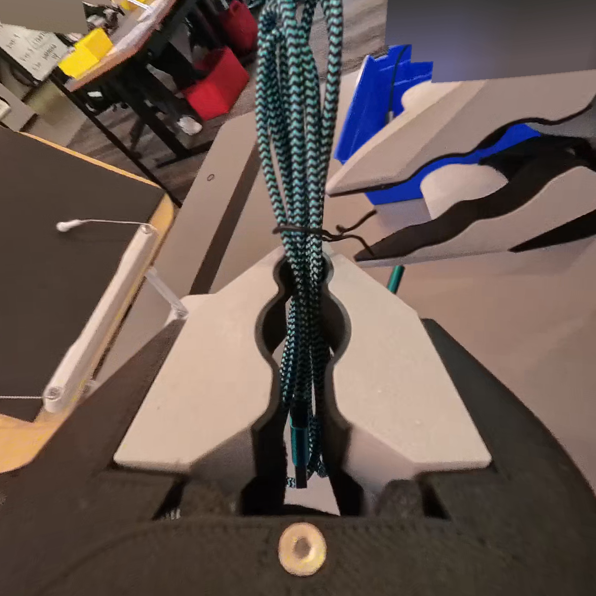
The spot at pixel column 225, row 131 appears at a camera distance of 89 centimeters.
Out of the spot at pixel column 159, row 255 and the spot at pixel column 454, row 140, the one further from the camera is the spot at pixel column 159, row 255.
The distance between the lens and the spot at pixel column 180, row 430 is 7 centimeters.
Between the spot at pixel column 445, row 274 and the spot at pixel column 108, row 64, the nearer to the camera turns out to be the spot at pixel column 445, row 274.
Measured in 3D, the distance from the spot at pixel column 159, row 255 to the spot at pixel column 445, row 274 is 55 centimeters.
From where the picture was taken, the spot at pixel column 569, row 361 is about 32 centimeters away.
